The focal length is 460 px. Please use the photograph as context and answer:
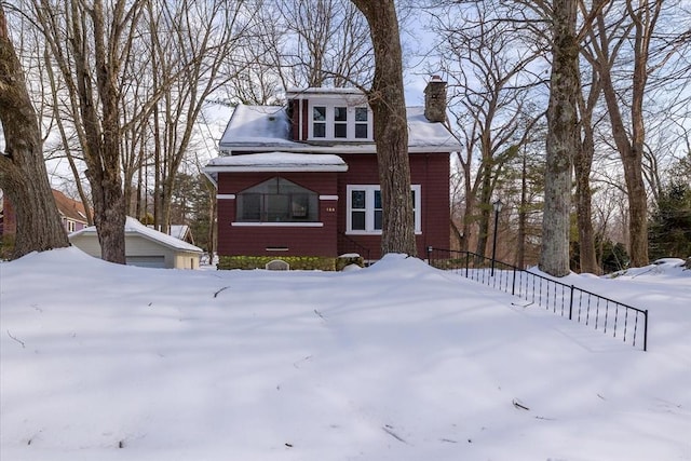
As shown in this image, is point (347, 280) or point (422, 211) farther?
point (422, 211)

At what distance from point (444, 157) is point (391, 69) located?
703cm

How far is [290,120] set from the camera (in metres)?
15.7

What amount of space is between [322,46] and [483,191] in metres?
10.5

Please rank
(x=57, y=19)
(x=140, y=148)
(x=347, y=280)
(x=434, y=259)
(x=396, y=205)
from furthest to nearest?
(x=140, y=148)
(x=434, y=259)
(x=57, y=19)
(x=396, y=205)
(x=347, y=280)

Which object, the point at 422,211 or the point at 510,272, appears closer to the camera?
the point at 510,272

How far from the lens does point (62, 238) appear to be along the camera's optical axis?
240 inches

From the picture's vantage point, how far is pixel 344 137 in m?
15.5

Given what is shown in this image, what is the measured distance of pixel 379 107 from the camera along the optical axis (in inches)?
316

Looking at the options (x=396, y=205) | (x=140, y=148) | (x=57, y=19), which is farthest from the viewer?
(x=140, y=148)

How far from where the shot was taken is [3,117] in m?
5.79

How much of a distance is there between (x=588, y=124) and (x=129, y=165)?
19.1 metres

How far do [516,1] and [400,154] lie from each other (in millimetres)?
4456

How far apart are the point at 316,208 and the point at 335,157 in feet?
5.32

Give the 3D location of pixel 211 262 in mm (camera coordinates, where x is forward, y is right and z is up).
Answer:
(27531, -8058, -1942)

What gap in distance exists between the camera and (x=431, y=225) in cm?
1442

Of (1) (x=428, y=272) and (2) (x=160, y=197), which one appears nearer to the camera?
(1) (x=428, y=272)

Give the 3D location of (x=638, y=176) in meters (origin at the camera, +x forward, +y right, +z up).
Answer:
(13.21, 8.43, 1.55)

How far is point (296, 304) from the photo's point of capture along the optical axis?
17.5 feet

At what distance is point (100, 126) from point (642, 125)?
14.8 meters

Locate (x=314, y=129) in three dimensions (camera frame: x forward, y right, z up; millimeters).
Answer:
(15484, -1037, 3422)

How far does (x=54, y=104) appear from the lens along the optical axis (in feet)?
53.5

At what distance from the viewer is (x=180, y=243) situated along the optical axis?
17703 millimetres
